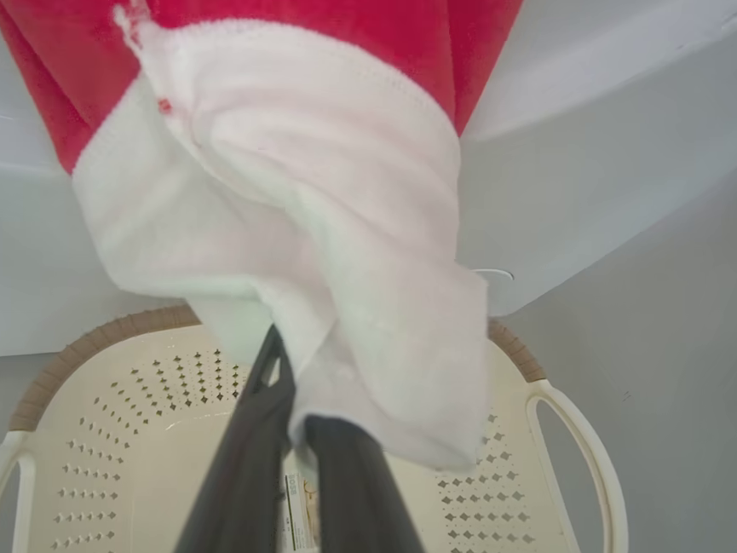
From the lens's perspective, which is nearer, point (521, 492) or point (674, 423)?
point (521, 492)

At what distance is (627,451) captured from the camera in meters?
0.455

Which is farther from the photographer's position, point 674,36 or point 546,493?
point 546,493

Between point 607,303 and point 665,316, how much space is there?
0.266 ft

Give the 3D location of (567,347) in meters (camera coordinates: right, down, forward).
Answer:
(0.212, 0.076, 0.487)

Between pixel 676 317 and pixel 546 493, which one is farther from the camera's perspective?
pixel 676 317

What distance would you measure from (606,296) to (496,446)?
343mm

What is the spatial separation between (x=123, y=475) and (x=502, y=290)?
12.28 inches

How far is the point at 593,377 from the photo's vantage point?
48.1 centimetres

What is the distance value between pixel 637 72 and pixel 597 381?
0.399 m

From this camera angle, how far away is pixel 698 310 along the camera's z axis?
57.5 cm

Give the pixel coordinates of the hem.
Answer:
[296,214]

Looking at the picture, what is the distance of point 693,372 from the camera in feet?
1.733

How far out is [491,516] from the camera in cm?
27.7

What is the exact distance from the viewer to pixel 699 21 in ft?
0.456

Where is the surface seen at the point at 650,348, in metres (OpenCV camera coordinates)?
(0.322, 0.082, 0.524)

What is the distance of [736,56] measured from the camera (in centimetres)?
15.1

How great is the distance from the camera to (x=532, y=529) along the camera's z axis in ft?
0.830
